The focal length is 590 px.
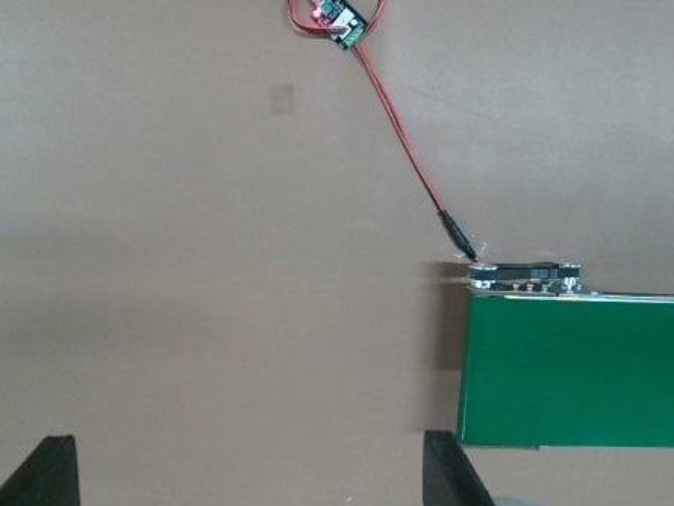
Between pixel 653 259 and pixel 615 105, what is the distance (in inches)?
6.75

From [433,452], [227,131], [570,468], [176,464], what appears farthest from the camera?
[570,468]

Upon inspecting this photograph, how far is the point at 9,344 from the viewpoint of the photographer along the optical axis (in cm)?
59.1

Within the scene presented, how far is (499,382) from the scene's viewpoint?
1.920ft

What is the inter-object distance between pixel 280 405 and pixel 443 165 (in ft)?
1.003

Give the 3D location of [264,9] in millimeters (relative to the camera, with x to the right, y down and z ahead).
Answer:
(-72, -240, 563)

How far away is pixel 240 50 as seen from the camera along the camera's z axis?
56.7 centimetres

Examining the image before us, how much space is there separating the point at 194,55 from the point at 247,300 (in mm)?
255

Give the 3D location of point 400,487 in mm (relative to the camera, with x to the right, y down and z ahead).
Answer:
(69, 259, 669)

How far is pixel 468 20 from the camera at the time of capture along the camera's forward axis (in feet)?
1.929

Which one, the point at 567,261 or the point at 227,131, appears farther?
the point at 567,261

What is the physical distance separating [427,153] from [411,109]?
48 millimetres

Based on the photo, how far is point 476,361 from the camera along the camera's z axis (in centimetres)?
58.0

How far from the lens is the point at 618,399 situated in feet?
1.961

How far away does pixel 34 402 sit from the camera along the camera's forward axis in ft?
1.983

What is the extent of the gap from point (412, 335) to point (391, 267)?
0.078m

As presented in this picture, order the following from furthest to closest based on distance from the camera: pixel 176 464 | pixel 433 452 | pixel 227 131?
pixel 176 464
pixel 227 131
pixel 433 452

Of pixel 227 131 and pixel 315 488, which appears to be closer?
pixel 227 131

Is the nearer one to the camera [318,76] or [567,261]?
[318,76]

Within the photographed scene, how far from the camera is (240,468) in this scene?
2.112ft

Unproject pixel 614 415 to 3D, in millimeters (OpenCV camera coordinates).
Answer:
(269, 158, 600)

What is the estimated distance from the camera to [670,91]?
625 millimetres

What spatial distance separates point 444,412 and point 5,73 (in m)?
0.576
